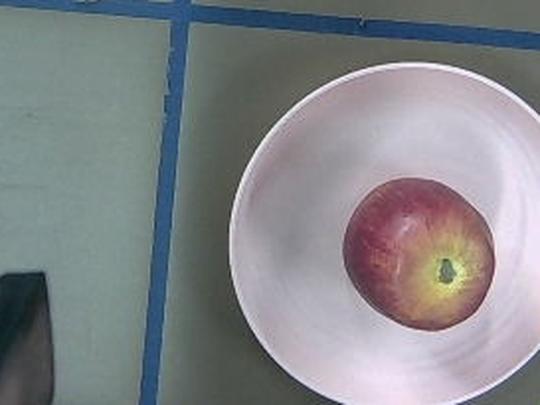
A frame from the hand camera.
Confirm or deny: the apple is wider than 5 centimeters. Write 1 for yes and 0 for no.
1
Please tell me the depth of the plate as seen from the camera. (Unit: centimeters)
Roughly 51.8 centimeters
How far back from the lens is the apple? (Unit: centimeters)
Roughly 45.6 centimeters
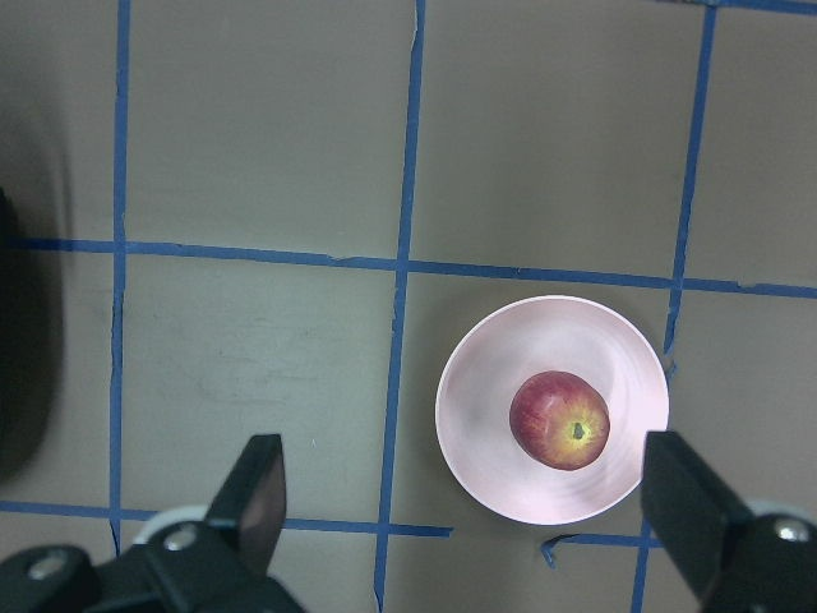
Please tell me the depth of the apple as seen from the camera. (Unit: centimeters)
Roughly 45.1 centimeters
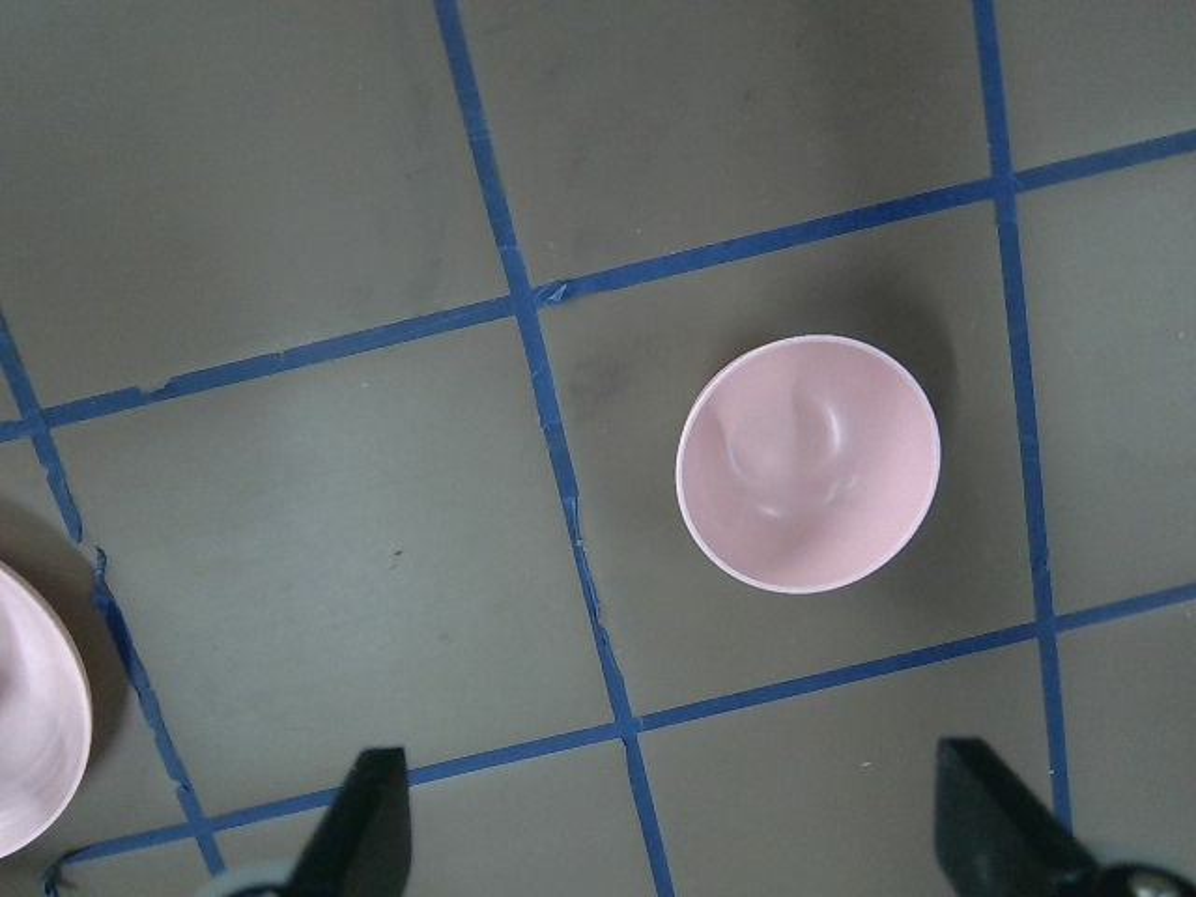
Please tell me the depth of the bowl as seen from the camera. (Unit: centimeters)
Roughly 43.8 centimeters
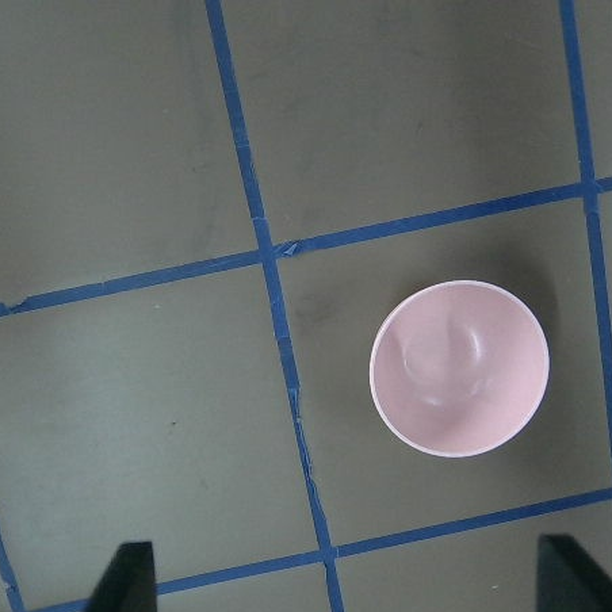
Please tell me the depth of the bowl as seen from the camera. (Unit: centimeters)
Roughly 46.3 centimeters
